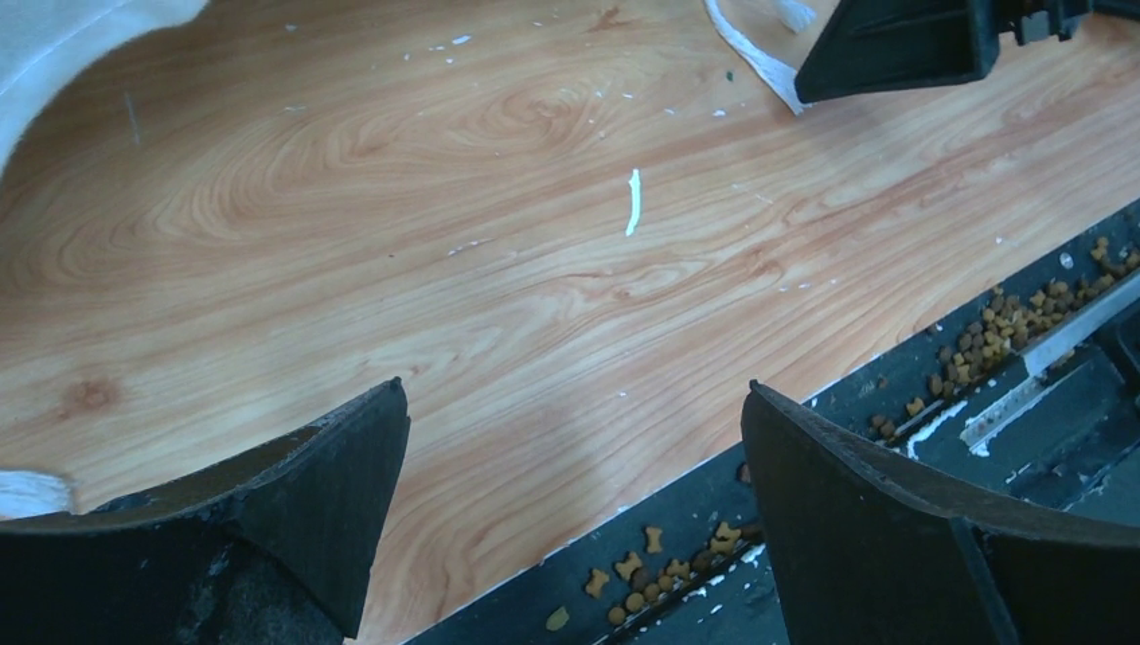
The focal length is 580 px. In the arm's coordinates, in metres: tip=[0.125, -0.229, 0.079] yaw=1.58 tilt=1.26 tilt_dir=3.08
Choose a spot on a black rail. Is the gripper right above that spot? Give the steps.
Black rail: at (992, 391)
Going straight down, the gripper lands at: (532, 440)
Gap right in the image: about 0.218 m
Gap up in the image: about 0.033 m
Image right, in the arm's axes = (cos(yaw), sin(yaw)) = (cos(1.58), sin(1.58)) = (-0.009, 1.000)
Image up, in the arm's axes = (-sin(yaw), cos(yaw)) = (-1.000, -0.009)
Move = gap right * image right + gap up * image up = 0.218 * (-0.009, 1.000) + 0.033 * (-1.000, -0.009) = (-0.035, 0.218) m
Goal = tip + move = (0.125, -0.229) + (-0.035, 0.218) = (0.090, -0.011) m
Distance to move = sqrt((-0.035)^2 + 0.218^2) = 0.221 m
Lined up (within 0.02 m)? 0.221 >= 0.02, so no
